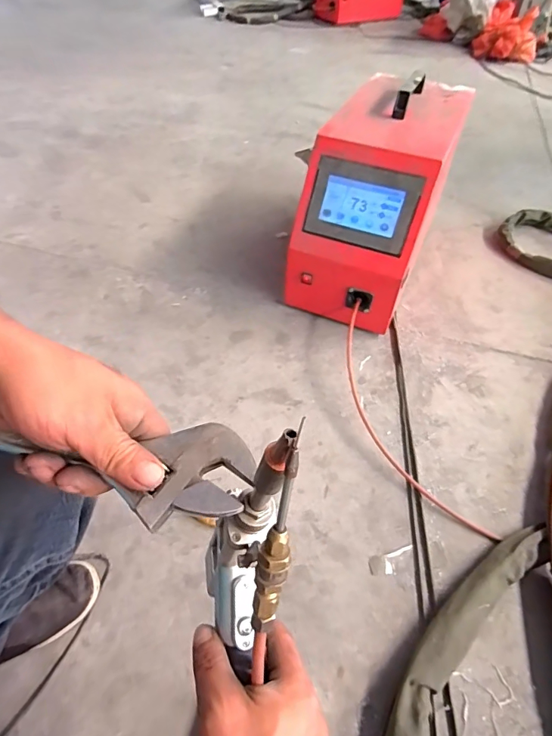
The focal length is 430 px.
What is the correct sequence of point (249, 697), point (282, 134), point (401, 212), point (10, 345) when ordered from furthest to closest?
point (282, 134)
point (401, 212)
point (249, 697)
point (10, 345)

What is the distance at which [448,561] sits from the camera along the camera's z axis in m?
0.680

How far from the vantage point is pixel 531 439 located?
823 mm

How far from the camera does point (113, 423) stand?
251 millimetres

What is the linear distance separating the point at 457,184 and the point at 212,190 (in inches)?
32.62

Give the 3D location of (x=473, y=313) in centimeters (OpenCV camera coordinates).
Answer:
(48.4, -13.4, 104.8)

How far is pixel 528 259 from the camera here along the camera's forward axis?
116.5 cm

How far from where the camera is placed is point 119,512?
0.717 metres

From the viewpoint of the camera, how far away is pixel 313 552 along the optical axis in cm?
68.1

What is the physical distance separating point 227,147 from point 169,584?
4.951ft

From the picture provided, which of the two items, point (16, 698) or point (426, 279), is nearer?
point (16, 698)

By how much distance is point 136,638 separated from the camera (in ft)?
1.981

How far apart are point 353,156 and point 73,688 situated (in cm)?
96.6

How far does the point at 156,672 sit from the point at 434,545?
0.452 metres

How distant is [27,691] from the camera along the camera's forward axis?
56.0 cm

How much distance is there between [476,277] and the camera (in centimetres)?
114.2

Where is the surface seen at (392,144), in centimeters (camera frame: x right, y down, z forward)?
(22.2, -42.6, 81.6)

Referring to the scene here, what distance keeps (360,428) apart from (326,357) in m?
0.184

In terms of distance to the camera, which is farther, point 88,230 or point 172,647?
point 88,230

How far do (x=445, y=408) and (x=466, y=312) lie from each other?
0.311 meters

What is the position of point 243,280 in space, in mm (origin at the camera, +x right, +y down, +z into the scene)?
(-82, -223, 1090)

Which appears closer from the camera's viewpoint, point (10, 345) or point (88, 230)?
point (10, 345)

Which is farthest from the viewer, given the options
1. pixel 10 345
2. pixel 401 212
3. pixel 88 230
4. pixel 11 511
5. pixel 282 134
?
pixel 282 134
